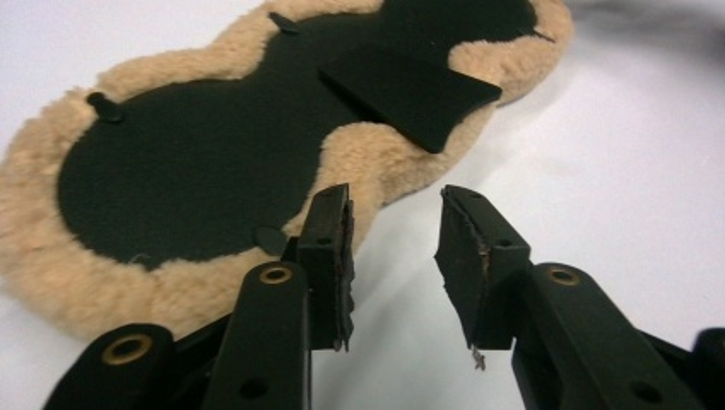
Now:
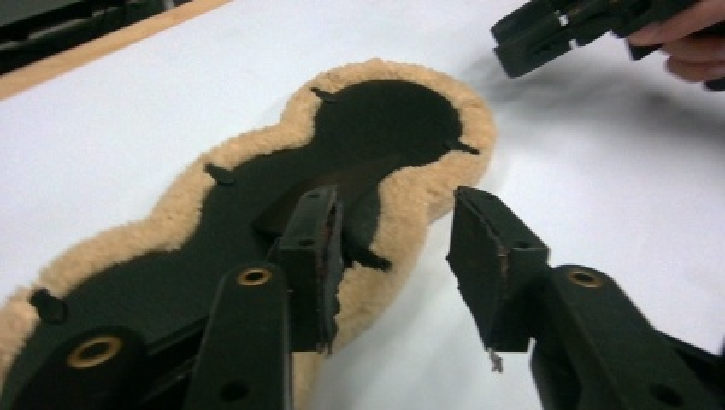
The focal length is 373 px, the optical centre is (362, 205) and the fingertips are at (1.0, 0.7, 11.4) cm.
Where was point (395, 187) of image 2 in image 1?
[468, 55]
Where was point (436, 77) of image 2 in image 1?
out of view
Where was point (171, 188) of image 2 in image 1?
[234, 25]
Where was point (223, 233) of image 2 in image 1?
[286, 72]
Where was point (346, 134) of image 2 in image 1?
[416, 8]
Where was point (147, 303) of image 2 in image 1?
[207, 119]
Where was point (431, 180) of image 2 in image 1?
[506, 55]
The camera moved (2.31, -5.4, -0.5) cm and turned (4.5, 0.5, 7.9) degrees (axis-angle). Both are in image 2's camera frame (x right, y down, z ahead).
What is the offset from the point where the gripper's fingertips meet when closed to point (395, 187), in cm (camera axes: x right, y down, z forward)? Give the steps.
Same point in image 1: (468, 55)
Lens distortion: small
With the camera's turn undone = (468, 55) rotated by (-4.5, -0.5, -7.9) degrees = (443, 76)
Disparity in y = 76 - 187 = -111 px
Pixels from centre = 76 - 205 = -129 px
Depth = (focal length · move down - pixels from centre · move ahead) / disparity = (373 · (-5.4) - (-129) · (-0.5)) / (-111) = (-2014.2 - 64.5) / (-111) = -2078.7 / (-111) = 18.7 cm
Right of the camera = (x - centre x) · depth / focal length = (395 - 362) · 18.7 / 373 = 1.7 cm
Down from the camera = (y - centre y) · depth / focal length = (187 - 205) · 18.7 / 373 = -0.9 cm
From the fingertips = (right, down, depth) - fingertips = (1.7, -0.9, 18.7) - (1.0, 0.7, 11.4) = (0.7, -1.6, 7.3) cm
Between the fingers? no
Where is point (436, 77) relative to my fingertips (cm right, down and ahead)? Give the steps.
Same point in image 1: out of view, so can't triangulate
Depth by eye ≈ 25.1 cm
Right of the camera = (x - centre x) · depth / focal length = (436 - 362) · 25.1 / 373 = 5.0 cm
Down from the camera = (y - centre y) · depth / focal length = (77 - 205) · 25.1 / 373 = -8.6 cm
From the fingertips = (right, down, depth) - fingertips = (5.0, -8.6, 25.1) - (1.0, 0.7, 11.4) = (4.0, -9.3, 13.7) cm
Between the fingers? no
